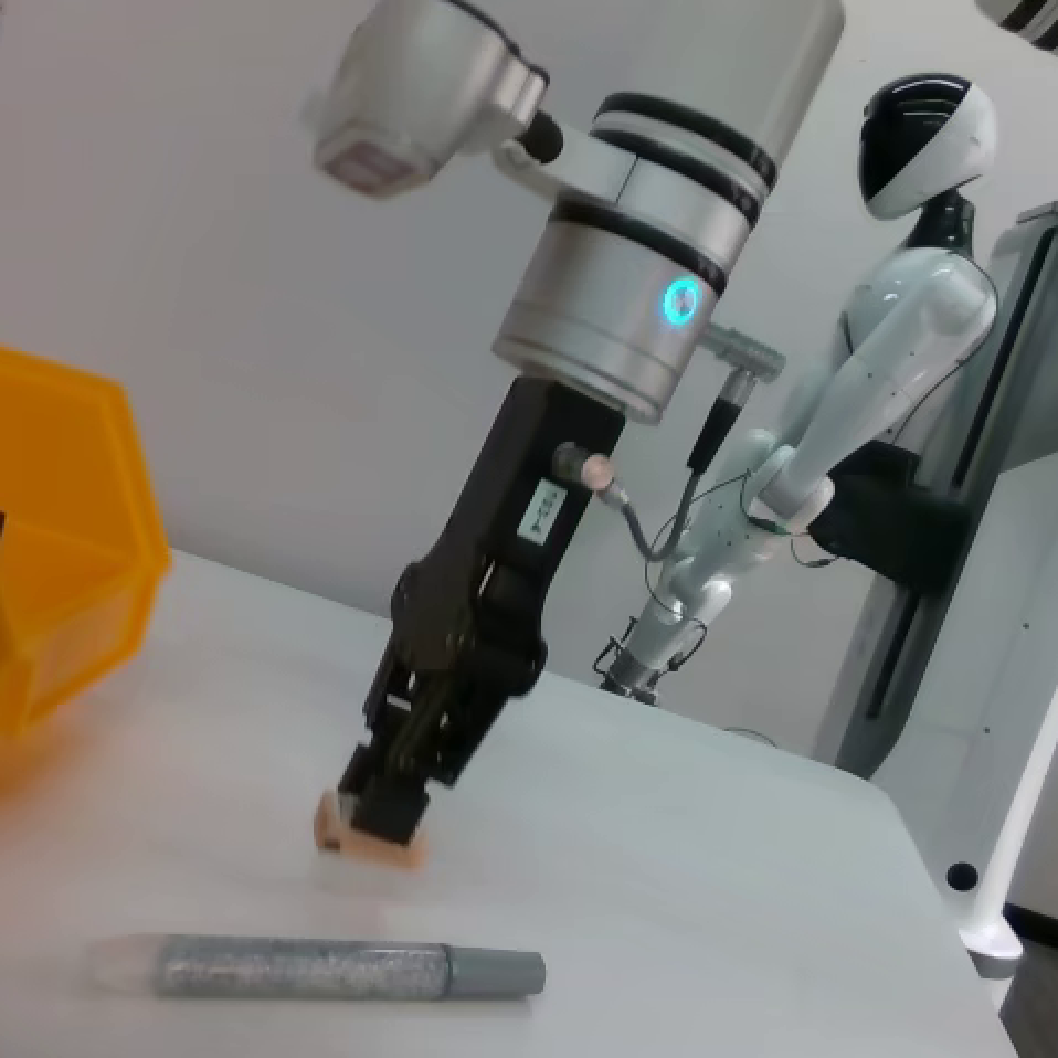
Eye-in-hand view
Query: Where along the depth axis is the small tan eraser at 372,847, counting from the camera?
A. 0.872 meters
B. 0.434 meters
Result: B
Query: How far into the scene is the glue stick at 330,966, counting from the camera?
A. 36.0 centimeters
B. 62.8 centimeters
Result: A
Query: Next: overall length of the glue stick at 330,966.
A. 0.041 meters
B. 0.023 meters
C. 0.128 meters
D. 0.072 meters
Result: C
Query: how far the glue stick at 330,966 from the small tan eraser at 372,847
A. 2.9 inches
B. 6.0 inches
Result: A
